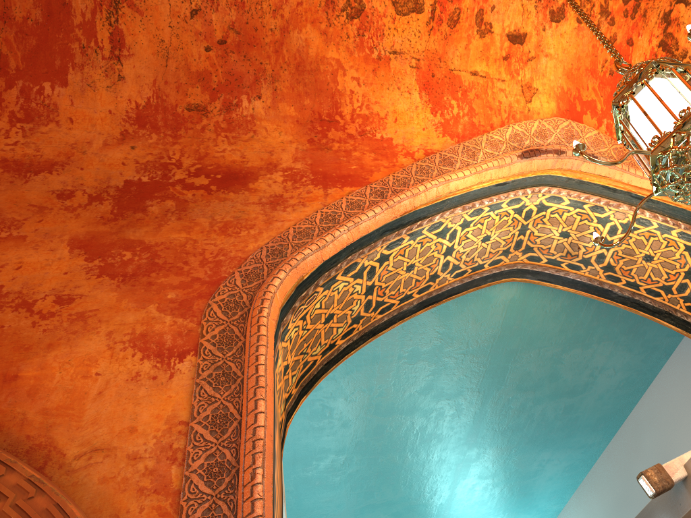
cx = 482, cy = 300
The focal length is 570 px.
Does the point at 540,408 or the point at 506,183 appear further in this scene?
the point at 540,408

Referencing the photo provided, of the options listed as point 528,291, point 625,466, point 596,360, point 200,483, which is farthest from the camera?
point 625,466

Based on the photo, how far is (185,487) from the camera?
2.05 meters

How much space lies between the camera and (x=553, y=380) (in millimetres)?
6357

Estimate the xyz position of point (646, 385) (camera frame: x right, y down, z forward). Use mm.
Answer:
(1985, 1036, 6978)

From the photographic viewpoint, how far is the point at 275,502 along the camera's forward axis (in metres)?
2.37

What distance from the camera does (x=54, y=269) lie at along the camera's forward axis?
261 cm

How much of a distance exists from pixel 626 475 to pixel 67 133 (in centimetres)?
690

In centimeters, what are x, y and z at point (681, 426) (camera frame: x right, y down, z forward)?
(224, 142, 644)

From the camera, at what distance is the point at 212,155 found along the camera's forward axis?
3356 mm

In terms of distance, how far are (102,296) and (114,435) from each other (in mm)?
740

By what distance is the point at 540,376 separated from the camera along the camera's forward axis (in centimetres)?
624

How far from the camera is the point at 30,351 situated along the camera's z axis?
231cm

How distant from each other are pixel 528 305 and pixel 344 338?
200 cm

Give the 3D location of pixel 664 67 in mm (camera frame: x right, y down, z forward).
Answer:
(843, -1115, 2749)

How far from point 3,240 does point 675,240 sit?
4.04m

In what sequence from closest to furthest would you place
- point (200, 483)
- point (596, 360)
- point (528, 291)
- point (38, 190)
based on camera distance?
point (200, 483), point (38, 190), point (528, 291), point (596, 360)

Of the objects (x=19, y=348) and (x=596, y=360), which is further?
(x=596, y=360)

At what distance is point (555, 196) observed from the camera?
4271 mm

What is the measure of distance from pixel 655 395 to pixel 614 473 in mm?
1569

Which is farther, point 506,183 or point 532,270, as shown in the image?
point 532,270

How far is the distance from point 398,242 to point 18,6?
8.09 ft

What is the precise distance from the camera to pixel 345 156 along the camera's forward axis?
11.9ft
